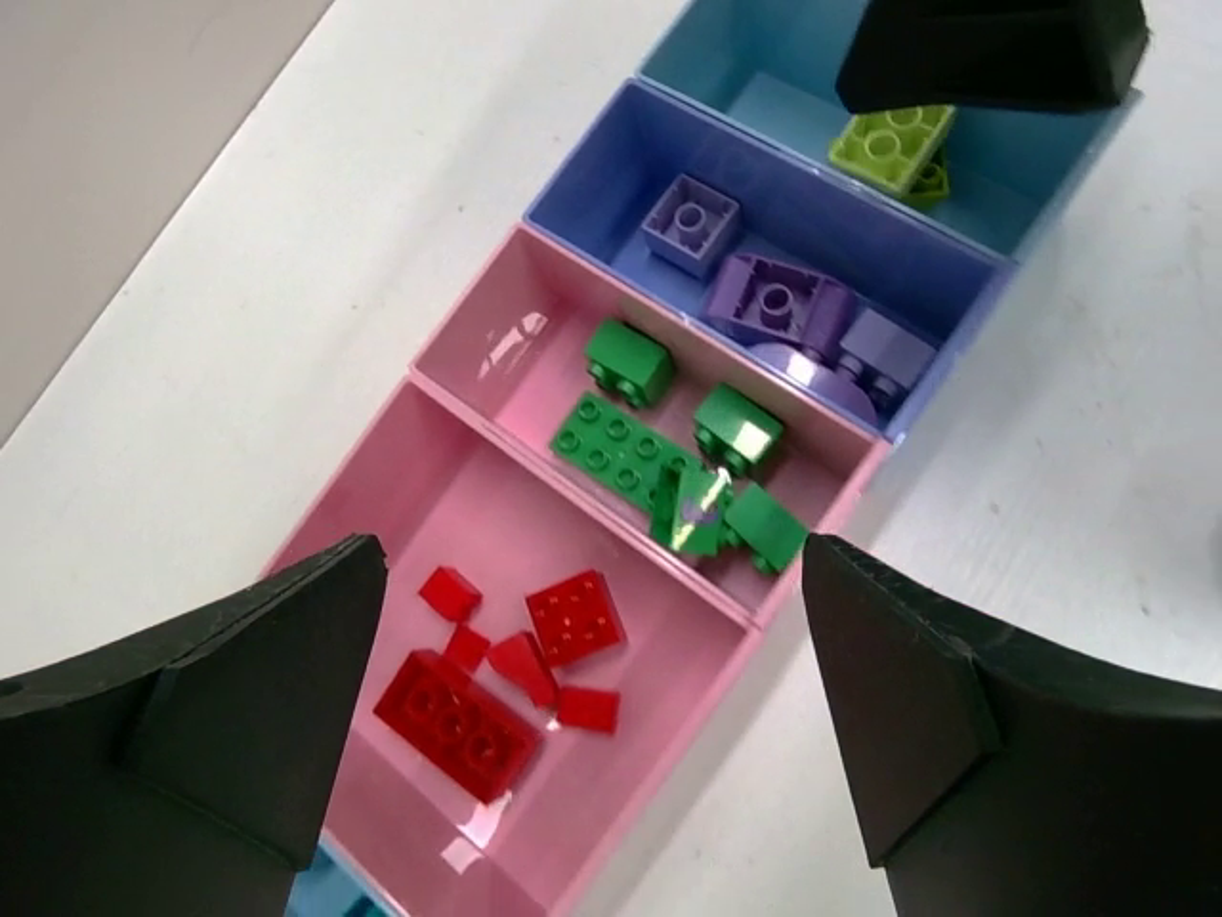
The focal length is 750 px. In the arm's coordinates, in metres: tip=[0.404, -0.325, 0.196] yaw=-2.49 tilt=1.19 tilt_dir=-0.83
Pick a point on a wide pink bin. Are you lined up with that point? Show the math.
Wide pink bin: at (497, 516)
Going straight down, the gripper lands at: (700, 621)
Error right in the picture ≈ -0.091 m
Error up in the picture ≈ 0.049 m
Picture right, in the arm's axes = (cos(yaw), sin(yaw)) = (cos(-2.49), sin(-2.49)) = (-0.795, -0.606)
Picture up, in the arm's axes = (-sin(yaw), cos(yaw)) = (0.606, -0.795)
Move = error right · picture right + error up · picture up = -0.091 · (-0.795, -0.606) + 0.049 · (0.606, -0.795) = (0.102, 0.016) m
New position = tip + move = (0.404, -0.325) + (0.102, 0.016) = (0.506, -0.309) m
Distance to move = √(0.102² + 0.016²) = 0.103 m
Lined up (within 0.02 m)? 0.103 ≥ 0.02, so no
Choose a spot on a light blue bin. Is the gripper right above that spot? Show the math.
Light blue bin: at (764, 96)
Going straight down, the gripper lands at: (700, 621)
Error right in the picture ≈ 0.044 m
Error up in the picture ≈ 0.247 m
Picture right, in the arm's axes = (cos(yaw), sin(yaw)) = (cos(-2.49), sin(-2.49)) = (-0.795, -0.606)
Picture up, in the arm's axes = (-sin(yaw), cos(yaw)) = (0.606, -0.795)
Move = error right · picture right + error up · picture up = 0.044 · (-0.795, -0.606) + 0.247 · (0.606, -0.795) = (0.115, -0.223) m
New position = tip + move = (0.404, -0.325) + (0.115, -0.223) = (0.519, -0.548) m
Distance to move = √(0.115² + (-0.223)²) = 0.251 m
Lined up (within 0.02 m)? 0.251 ≥ 0.02, so no
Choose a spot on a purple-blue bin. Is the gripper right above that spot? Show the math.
Purple-blue bin: at (821, 220)
Going straight down, the gripper lands at: (700, 621)
Error right in the picture ≈ 0.062 m
Error up in the picture ≈ 0.150 m
Picture right, in the arm's axes = (cos(yaw), sin(yaw)) = (cos(-2.49), sin(-2.49)) = (-0.795, -0.606)
Picture up, in the arm's axes = (-sin(yaw), cos(yaw)) = (0.606, -0.795)
Move = error right · picture right + error up · picture up = 0.062 · (-0.795, -0.606) + 0.150 · (0.606, -0.795) = (0.042, -0.157) m
New position = tip + move = (0.404, -0.325) + (0.042, -0.157) = (0.446, -0.482) m
Distance to move = √(0.042² + (-0.157)²) = 0.163 m
Lined up (within 0.02 m)? 0.163 ≥ 0.02, so no
